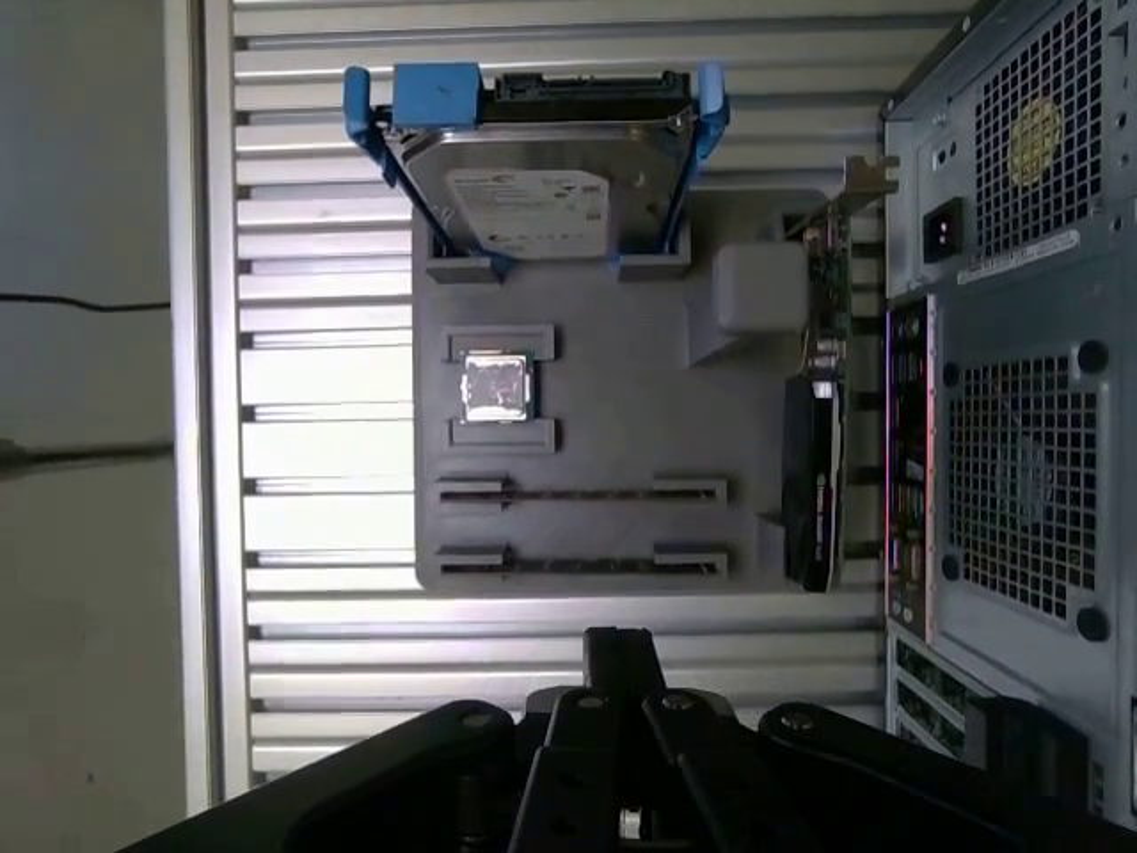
Prompt: How wide do my fingers need to spread to hold the square chip at pixel [494, 377] in cm?
Response: 3.6

Prompt: Let me know the depth of the square chip at pixel [494, 377]. Report lengths in cm.
Response: 35.2

